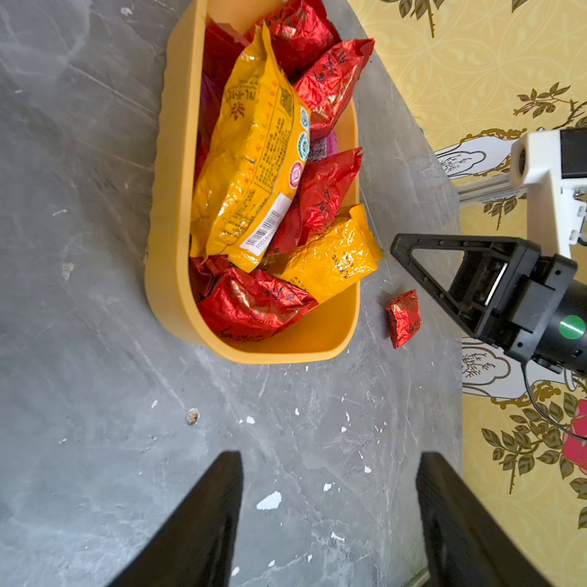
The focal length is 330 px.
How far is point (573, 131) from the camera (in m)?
0.217
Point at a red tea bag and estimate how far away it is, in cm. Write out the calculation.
Location: (324, 88)
Opposite edges: (309, 68), (351, 95)
Size in the image = sqrt((351 - 309)^2 + (95 - 68)^2) = 50 px
True size: about 3.5 cm
Distance from the camera = focal length * true size / size in the image = 330 * 3.5 / 50 = 23.1 cm
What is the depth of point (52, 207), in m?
0.172
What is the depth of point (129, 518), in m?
0.188
